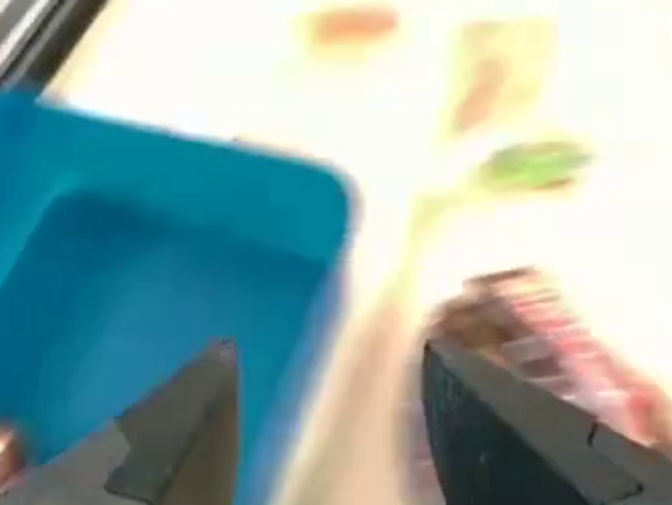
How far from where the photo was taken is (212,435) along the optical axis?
7.8 cm

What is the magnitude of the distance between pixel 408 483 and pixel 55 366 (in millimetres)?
166

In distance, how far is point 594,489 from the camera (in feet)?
0.21

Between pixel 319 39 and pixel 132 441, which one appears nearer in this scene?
pixel 132 441

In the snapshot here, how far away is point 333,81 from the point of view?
1.156 feet

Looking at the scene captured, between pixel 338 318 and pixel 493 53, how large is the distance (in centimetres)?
16.8

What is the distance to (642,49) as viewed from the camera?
1.125 feet

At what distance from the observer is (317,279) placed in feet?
0.98

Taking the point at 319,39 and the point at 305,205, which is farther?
the point at 319,39

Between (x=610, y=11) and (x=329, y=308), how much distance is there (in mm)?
235

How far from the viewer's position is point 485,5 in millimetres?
366

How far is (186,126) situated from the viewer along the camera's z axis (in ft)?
1.14

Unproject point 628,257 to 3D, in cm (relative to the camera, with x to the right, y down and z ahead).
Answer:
(12.4, 0.2, 29.2)

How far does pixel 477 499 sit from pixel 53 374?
25.4cm

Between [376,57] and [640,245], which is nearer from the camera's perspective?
[640,245]

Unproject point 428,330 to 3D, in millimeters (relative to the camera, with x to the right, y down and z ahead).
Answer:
(39, 33, 285)

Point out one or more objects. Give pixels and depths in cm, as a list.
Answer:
- bar [551,338]: 25.3 cm

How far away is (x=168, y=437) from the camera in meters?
0.07
